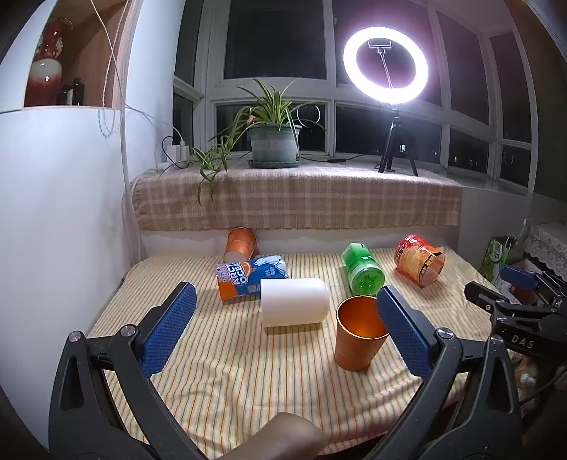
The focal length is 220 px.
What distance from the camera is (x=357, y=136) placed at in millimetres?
1168

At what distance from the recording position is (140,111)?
45.4 cm

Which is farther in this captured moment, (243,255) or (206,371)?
(243,255)

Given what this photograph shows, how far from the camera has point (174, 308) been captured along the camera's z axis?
0.083 meters

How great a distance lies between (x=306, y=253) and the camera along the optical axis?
54.2 centimetres

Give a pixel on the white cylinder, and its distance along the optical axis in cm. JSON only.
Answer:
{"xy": [293, 306], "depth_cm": 28.0}

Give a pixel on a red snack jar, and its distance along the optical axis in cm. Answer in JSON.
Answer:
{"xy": [419, 260], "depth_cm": 36.8}

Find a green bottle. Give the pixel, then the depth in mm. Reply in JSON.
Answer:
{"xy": [361, 274], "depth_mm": 349}

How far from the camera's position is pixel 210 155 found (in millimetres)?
424

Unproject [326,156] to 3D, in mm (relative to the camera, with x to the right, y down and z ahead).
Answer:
(239, -381, 1176)

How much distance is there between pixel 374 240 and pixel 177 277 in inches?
19.06

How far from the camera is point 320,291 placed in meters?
0.295

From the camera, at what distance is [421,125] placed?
1.156 metres

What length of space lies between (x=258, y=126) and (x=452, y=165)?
59.66 inches

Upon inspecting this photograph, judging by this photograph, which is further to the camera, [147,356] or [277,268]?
[277,268]

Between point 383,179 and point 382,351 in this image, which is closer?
point 382,351

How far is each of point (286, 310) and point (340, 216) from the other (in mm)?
294

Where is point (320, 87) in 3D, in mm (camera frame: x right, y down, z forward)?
(200, -753, 1022)

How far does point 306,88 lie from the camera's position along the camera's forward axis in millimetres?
1022

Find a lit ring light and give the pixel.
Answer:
(385, 65)

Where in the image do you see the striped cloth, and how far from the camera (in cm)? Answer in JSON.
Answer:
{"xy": [227, 368], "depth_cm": 22.9}

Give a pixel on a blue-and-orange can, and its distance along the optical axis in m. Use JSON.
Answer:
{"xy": [250, 280], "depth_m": 0.350}

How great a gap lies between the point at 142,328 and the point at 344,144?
1.288m
